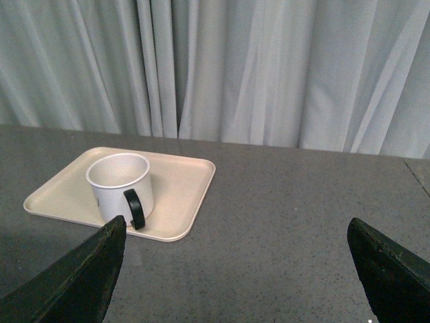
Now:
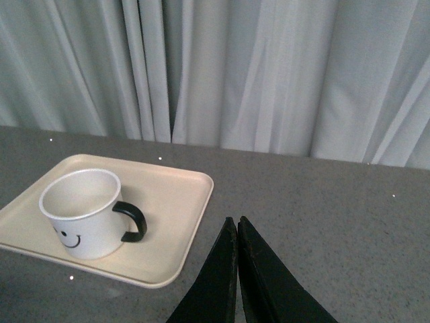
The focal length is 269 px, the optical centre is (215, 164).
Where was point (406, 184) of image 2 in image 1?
[378, 167]
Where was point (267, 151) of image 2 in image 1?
[261, 143]
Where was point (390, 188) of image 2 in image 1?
[365, 170]
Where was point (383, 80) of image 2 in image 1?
[353, 79]
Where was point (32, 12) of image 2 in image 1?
[63, 28]
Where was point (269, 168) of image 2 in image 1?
[263, 157]
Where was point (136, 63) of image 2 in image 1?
[149, 69]
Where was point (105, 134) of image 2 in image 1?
[119, 132]
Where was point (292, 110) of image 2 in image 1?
[281, 107]
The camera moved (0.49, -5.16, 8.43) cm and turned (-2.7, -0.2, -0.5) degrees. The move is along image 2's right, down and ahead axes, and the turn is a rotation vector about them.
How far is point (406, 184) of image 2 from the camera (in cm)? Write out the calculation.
In image 1: (378, 167)
Lens distortion: small
Without the rotation = (378, 167) rotated by (2.7, 0.2, 0.5) degrees = (379, 156)
Disparity in y = 156 - 184 = -28 px
Pixels from centre = 156 - 164 = -8 px
Depth = (focal length · move down - pixels from centre · move ahead) / disparity = (269 · (-5.16) - (-8) · 8.43) / (-28) = (-1388.04 - (-67.44)) / (-28) = -1320.6 / (-28) = 47.2 cm
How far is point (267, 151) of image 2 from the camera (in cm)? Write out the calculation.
In image 1: (261, 143)
Lens distortion: small
Without the rotation = (261, 143) rotated by (2.7, 0.2, 0.5) degrees = (262, 131)
Disparity in y = 131 - 151 = -20 px
Pixels from centre = 131 - 164 = -33 px
Depth = (focal length · move down - pixels from centre · move ahead) / disparity = (269 · (-5.16) - (-33) · 8.43) / (-20) = (-1388.04 - (-278.19)) / (-20) = -1109.85 / (-20) = 55.5 cm
